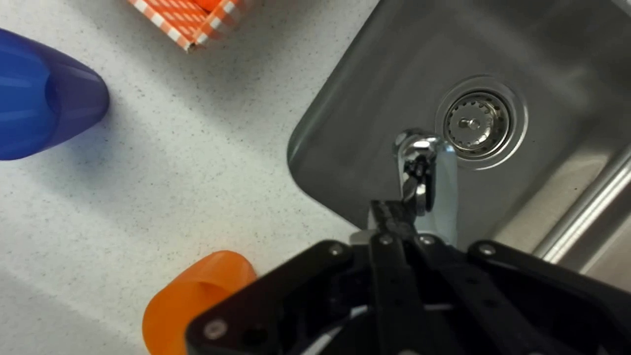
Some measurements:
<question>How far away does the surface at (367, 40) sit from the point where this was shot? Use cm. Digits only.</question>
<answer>40.1</answer>
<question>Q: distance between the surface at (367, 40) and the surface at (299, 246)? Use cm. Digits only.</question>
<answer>23.9</answer>
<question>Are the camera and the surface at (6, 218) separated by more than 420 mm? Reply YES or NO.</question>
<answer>NO</answer>
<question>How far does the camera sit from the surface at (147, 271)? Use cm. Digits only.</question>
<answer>32.4</answer>
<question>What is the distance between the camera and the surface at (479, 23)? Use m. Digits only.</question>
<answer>0.408</answer>
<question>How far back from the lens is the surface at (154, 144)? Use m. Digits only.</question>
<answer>0.300</answer>
